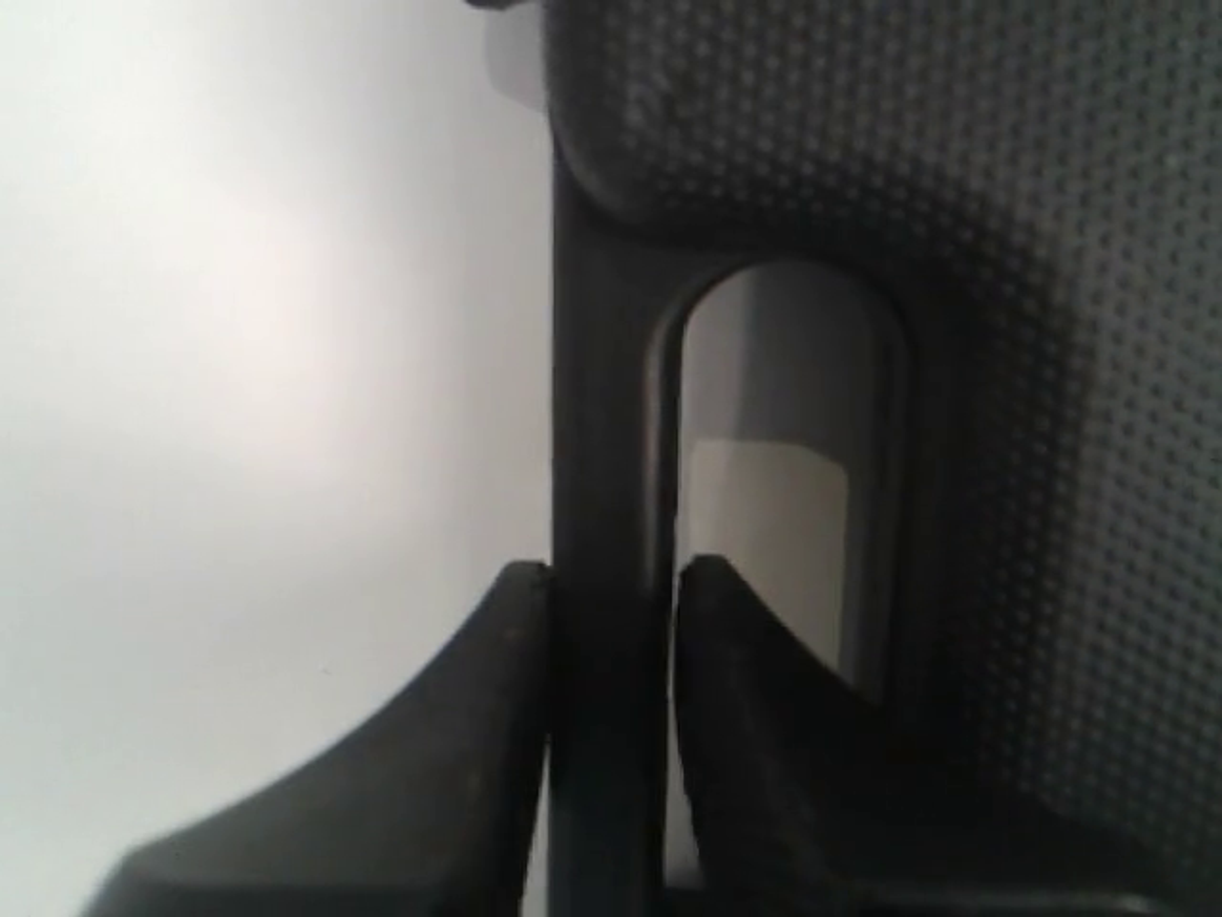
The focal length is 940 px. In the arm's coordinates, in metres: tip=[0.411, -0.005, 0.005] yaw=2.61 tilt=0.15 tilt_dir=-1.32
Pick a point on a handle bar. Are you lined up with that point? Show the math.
Handle bar: pixel (611, 365)
Spot straight below the gripper: (620, 667)
Gap right in the picture: about 0.000 m
Gap up in the picture: about 0.042 m
Picture right, in the arm's axes = (cos(yaw), sin(yaw)) = (cos(2.61), sin(2.61)) = (-0.862, 0.507)
Picture up, in the arm's axes = (-sin(yaw), cos(yaw)) = (-0.507, -0.862)
Move = gap right * picture right + gap up * picture up = 0.000 * (-0.862, 0.507) + 0.042 * (-0.507, -0.862) = (-0.021, -0.036) m
New position = tip + move = (0.411, -0.005) + (-0.021, -0.036) = (0.390, -0.041) m
Distance to move = sqrt((-0.021)^2 + (-0.036)^2) = 0.042 m
Lined up (within 0.02 m)? 0.042 >= 0.02, so no
